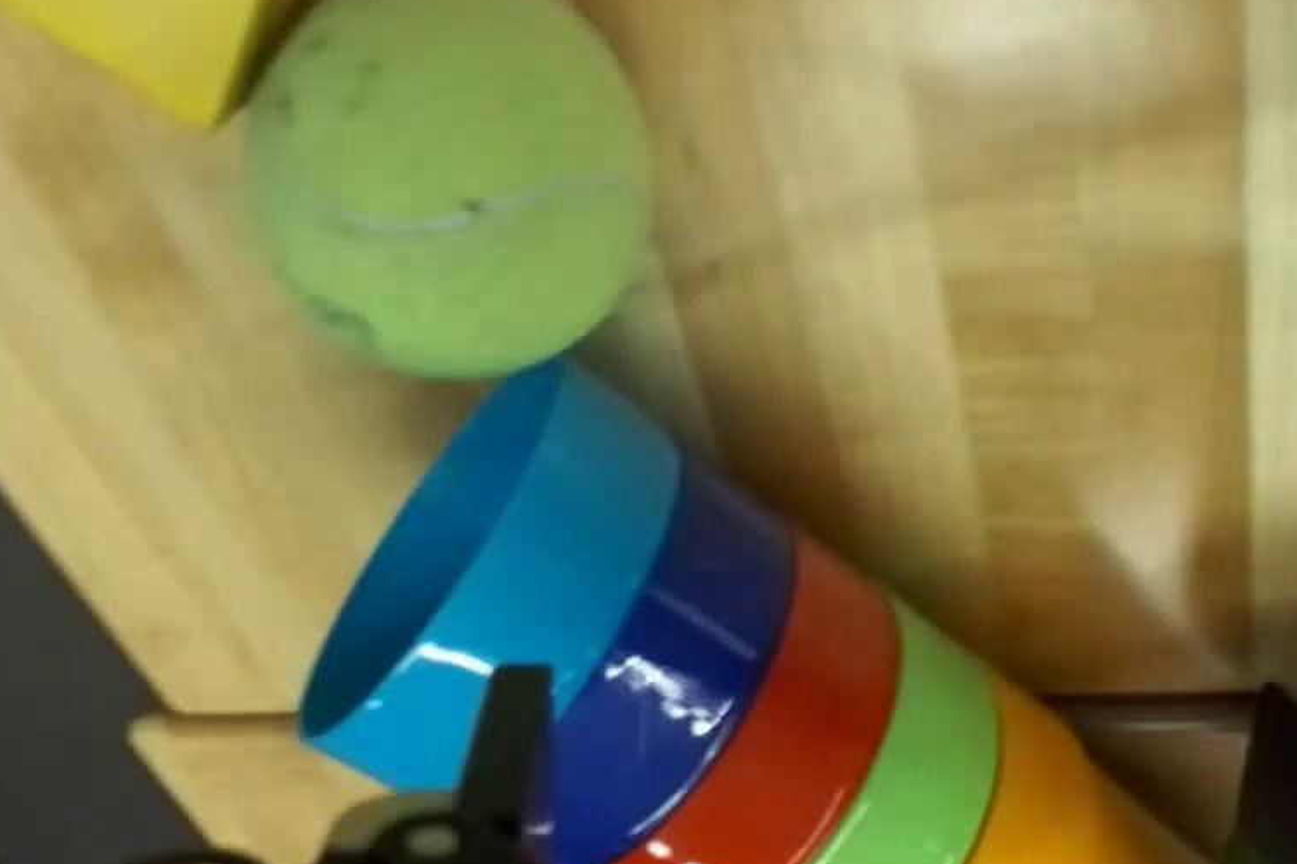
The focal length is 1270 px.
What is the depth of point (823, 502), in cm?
28.1
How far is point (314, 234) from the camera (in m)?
0.181
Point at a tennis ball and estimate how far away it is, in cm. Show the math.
Position in the image: (449, 170)
Endpoints: (312, 311), (593, 29)
Size in pixels = √((593 − 312)² + (311 − 29)²) = 398 px
True size ≈ 5.9 cm
Depth = focal length × true size / size in pixels = 1270 × 5.9 / 398 = 18.8 cm
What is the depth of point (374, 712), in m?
0.209
